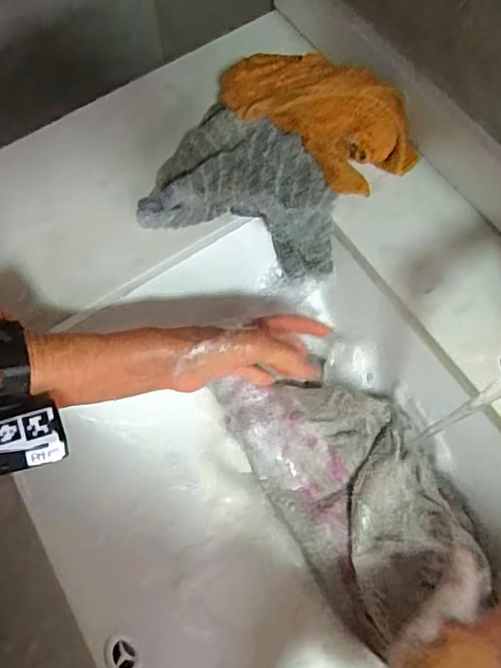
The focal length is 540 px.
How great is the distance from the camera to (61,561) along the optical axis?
0.385 meters

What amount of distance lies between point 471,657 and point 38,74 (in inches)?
34.69

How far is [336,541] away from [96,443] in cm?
21.6

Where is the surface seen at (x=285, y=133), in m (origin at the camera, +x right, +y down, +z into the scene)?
(0.027, -0.160, 0.422)

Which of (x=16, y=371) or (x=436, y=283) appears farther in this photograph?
(x=436, y=283)

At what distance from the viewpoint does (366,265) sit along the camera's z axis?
42.5 cm

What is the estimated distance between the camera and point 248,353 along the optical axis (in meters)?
0.392

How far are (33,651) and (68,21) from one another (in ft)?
2.586

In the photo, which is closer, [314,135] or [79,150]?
[314,135]

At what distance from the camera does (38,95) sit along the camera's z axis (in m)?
0.828

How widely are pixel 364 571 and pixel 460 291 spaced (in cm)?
23.5

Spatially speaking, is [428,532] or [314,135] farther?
[428,532]

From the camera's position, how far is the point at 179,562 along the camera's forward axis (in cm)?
44.3

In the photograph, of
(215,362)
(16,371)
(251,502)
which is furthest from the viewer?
(251,502)

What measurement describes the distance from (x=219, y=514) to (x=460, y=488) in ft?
0.677

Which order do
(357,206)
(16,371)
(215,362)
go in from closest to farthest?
1. (16,371)
2. (215,362)
3. (357,206)

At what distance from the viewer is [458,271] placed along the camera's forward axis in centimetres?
41.7

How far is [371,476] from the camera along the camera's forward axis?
1.535ft

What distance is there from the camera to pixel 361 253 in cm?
42.5

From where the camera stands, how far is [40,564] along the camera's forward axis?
14.00 inches

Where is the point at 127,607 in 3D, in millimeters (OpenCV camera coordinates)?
(-88, 191, 395)

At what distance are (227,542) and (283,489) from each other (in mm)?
66

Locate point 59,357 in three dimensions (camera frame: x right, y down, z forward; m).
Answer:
(-0.125, 0.014, 0.350)
